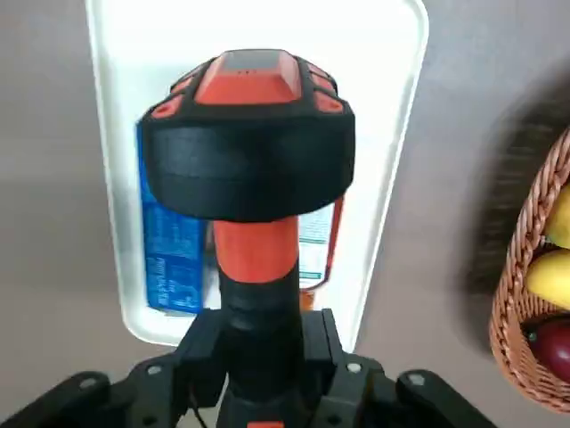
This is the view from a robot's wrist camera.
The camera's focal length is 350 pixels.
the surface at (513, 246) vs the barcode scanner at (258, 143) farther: the surface at (513, 246)
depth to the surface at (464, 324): 37.9 centimetres
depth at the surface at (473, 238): 33.7 centimetres
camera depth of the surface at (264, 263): 9.8 centimetres
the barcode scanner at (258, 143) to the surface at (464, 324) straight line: 38.9 centimetres
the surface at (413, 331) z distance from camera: 38.7 centimetres
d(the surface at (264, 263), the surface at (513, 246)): 25.6 centimetres
